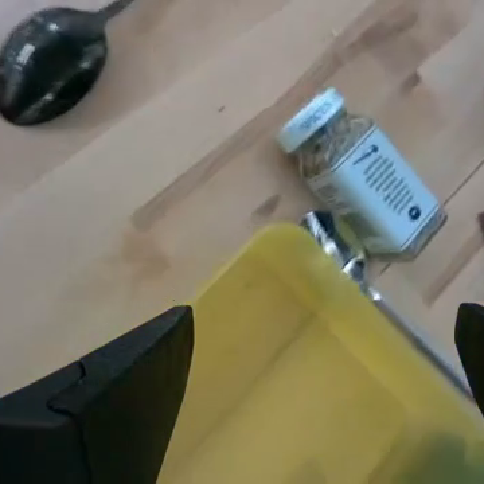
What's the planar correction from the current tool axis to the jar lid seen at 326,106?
Right by 1.1 cm and up by 4.6 cm.
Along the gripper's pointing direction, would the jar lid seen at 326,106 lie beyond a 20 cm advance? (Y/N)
N.
